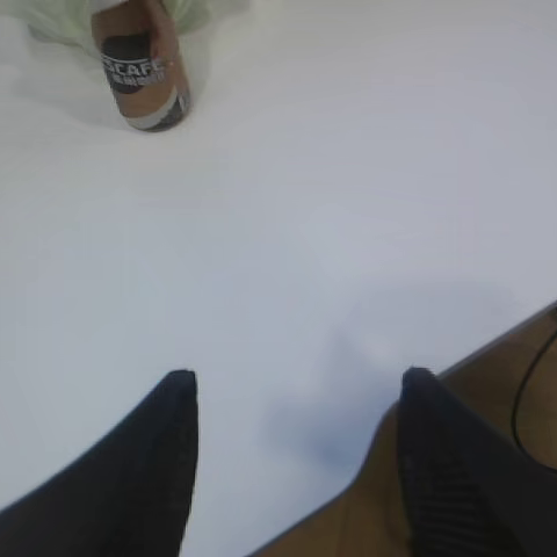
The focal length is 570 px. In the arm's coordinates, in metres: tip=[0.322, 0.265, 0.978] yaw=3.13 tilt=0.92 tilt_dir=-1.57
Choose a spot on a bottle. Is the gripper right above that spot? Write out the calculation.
Bottle: pixel (136, 37)
Where the gripper would land: (296, 533)
Gap right in the image ≈ -0.107 m
Gap up in the image ≈ 0.292 m
Image right, in the arm's axes = (cos(yaw), sin(yaw)) = (cos(3.13), sin(3.13)) = (-1.000, 0.012)
Image up, in the arm's axes = (-sin(yaw), cos(yaw)) = (-0.012, -1.000)
Move = gap right × image right + gap up × image up = -0.107 × (-1.000, 0.012) + 0.292 × (-0.012, -1.000) = (0.103, -0.293) m
Target = tip + move = (0.322, 0.265) + (0.103, -0.293) = (0.425, -0.028) m
Distance to move = √(0.103² + (-0.293)²) = 0.311 m
Lined up (within 0.02 m)? 0.311 ≥ 0.02, so no
